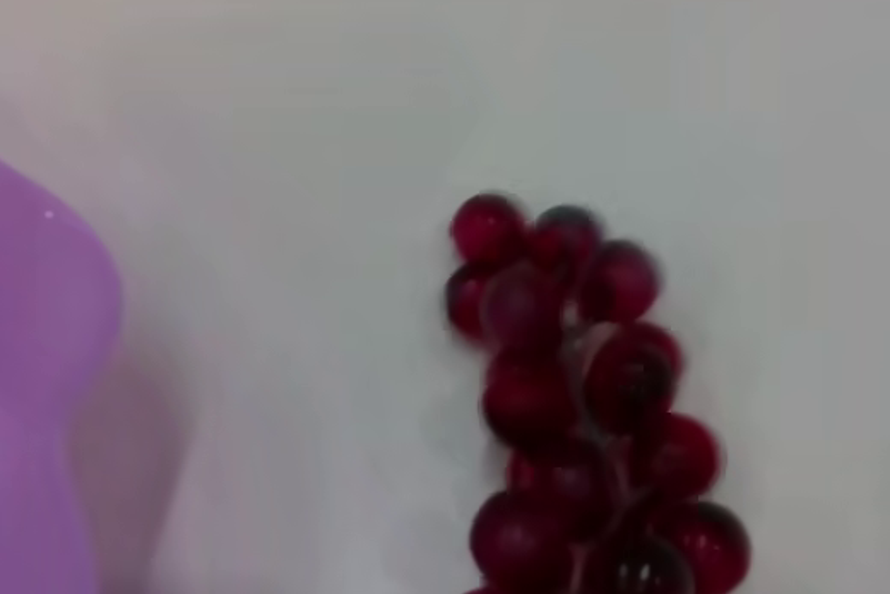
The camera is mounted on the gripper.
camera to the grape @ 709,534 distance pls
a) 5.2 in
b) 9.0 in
b)

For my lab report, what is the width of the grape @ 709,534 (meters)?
0.015 m

